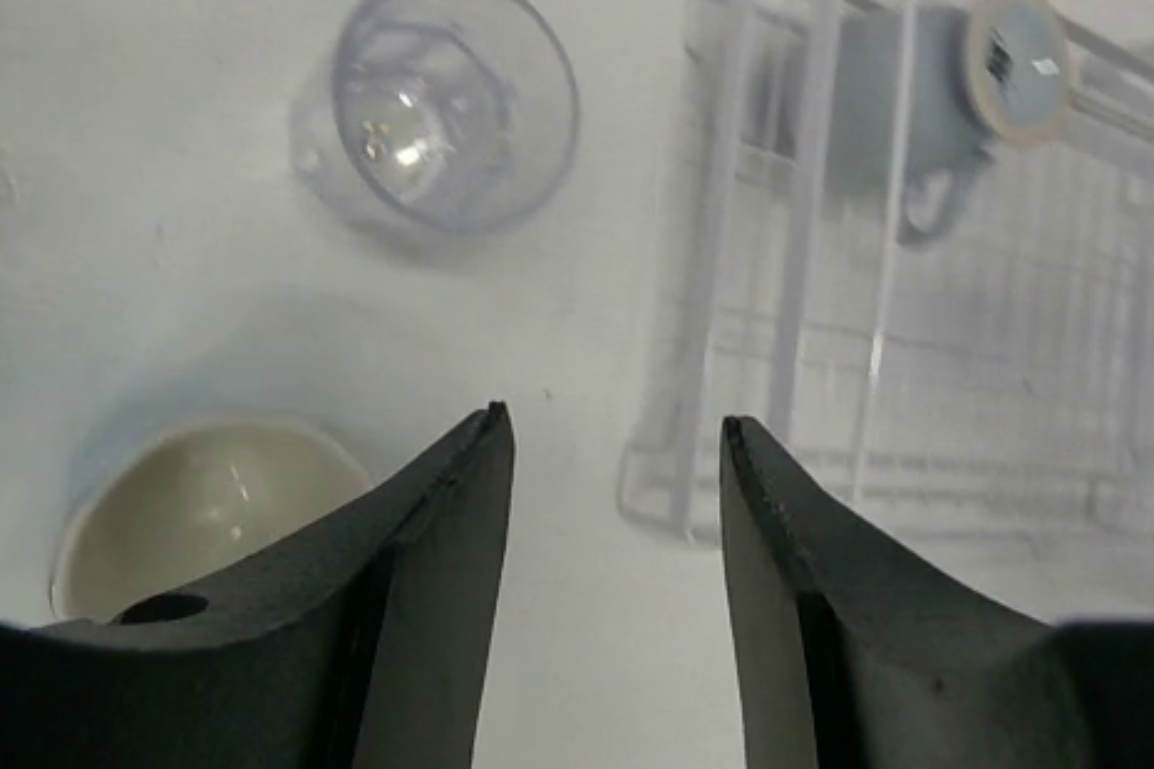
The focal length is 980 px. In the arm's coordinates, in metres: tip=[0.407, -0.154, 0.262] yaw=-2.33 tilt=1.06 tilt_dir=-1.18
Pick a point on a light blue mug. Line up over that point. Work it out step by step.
Light blue mug: at (988, 63)
Where the gripper would land: (233, 388)
Error right in the image ≈ 0.245 m
Error up in the image ≈ 0.129 m
Image right, in the arm's axes = (cos(yaw), sin(yaw)) = (cos(-2.33), sin(-2.33)) = (-0.688, -0.725)
Image up, in the arm's axes = (-sin(yaw), cos(yaw)) = (0.725, -0.688)
Move = error right × image right + error up × image up = 0.245 × (-0.688, -0.725) + 0.129 × (0.725, -0.688) = (-0.075, -0.266) m
New position = tip + move = (0.407, -0.154) + (-0.075, -0.266) = (0.332, -0.420) m
Distance to move = √((-0.075)² + (-0.266)²) = 0.276 m
Lined up before moving (within 0.02 m)? 0.276 ≥ 0.02, so no
